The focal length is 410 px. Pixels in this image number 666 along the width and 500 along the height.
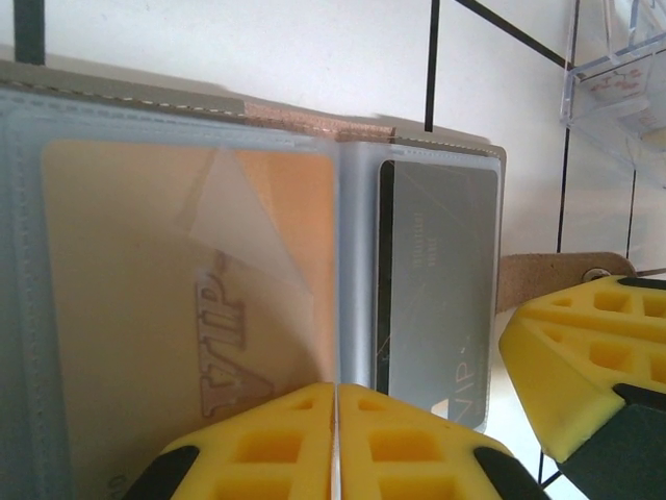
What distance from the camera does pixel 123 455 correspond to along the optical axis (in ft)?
0.23

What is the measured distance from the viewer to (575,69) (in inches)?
7.14

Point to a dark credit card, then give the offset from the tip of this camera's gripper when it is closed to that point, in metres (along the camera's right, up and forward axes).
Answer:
(437, 271), offset (0.028, 0.029, 0.021)

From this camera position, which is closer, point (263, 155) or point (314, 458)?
point (314, 458)

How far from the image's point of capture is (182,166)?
73mm

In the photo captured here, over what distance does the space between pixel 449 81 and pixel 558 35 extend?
0.08 m

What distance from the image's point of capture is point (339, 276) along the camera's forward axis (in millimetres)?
101

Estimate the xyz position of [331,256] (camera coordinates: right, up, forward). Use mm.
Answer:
(0, -1, 95)

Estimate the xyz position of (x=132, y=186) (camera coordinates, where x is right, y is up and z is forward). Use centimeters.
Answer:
(-3.3, 1.1, 6.8)

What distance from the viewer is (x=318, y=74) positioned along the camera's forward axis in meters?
0.10

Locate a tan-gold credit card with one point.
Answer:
(135,292)

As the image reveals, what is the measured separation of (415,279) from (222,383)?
56mm

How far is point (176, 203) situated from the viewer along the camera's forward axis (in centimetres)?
7.3

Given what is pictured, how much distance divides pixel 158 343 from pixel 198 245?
0.061ft

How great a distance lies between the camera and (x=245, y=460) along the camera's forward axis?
68mm

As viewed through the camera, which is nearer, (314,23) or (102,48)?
(102,48)

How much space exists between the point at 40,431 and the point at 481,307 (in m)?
0.12

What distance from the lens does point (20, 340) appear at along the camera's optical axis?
0.203ft

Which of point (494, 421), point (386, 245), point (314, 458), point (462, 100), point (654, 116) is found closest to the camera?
point (314, 458)
